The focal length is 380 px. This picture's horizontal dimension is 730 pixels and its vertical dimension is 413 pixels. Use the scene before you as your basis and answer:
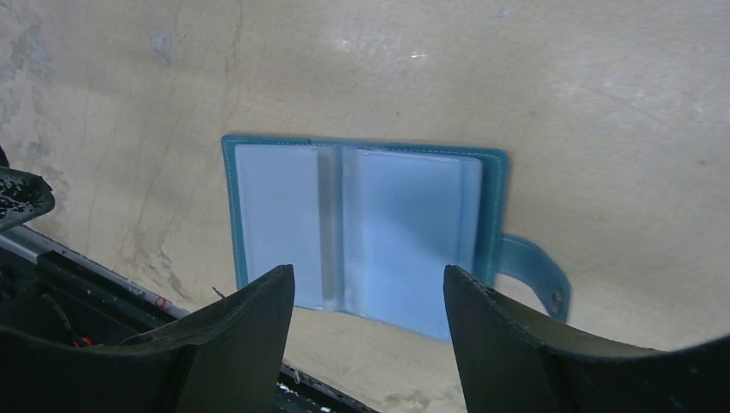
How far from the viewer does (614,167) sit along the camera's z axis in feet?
0.521

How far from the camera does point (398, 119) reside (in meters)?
0.184

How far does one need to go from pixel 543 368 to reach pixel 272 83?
0.187 metres

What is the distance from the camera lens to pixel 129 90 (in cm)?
23.5

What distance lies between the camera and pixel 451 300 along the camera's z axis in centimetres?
13.4

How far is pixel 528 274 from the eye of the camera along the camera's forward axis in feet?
0.600

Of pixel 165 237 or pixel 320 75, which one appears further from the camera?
pixel 165 237

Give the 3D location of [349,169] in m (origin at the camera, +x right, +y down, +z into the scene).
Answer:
(-0.012, -0.021, 0.191)

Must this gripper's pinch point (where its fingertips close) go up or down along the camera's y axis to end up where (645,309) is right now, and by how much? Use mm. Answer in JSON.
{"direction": "down", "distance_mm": 19}

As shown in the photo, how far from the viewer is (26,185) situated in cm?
11.8

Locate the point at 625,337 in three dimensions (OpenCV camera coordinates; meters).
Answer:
(0.122, 0.061, 0.178)

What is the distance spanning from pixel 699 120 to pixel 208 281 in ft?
0.929

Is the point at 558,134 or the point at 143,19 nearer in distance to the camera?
the point at 558,134

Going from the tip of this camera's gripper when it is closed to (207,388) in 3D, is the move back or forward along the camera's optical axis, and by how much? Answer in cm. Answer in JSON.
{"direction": "back", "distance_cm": 7.7}

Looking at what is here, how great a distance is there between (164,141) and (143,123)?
0.019 m

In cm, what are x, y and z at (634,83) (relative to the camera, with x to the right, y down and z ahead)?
(10.5, -5.1, 14.8)

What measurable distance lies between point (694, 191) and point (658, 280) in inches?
1.66

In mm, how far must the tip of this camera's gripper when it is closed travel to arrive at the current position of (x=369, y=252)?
52

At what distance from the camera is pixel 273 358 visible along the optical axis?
4.66 inches

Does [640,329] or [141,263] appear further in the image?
[141,263]

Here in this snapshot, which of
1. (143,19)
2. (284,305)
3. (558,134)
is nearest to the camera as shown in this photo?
(284,305)

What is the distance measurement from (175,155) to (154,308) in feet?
0.432

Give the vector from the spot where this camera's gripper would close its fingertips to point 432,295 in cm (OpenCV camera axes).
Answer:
(3.3, 1.6, 4.1)

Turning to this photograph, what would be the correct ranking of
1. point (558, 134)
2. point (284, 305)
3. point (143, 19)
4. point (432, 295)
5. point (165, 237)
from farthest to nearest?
point (165, 237)
point (143, 19)
point (432, 295)
point (558, 134)
point (284, 305)

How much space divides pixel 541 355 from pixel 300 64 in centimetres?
17.6

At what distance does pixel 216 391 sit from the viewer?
0.076m

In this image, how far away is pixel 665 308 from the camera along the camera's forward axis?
168 millimetres
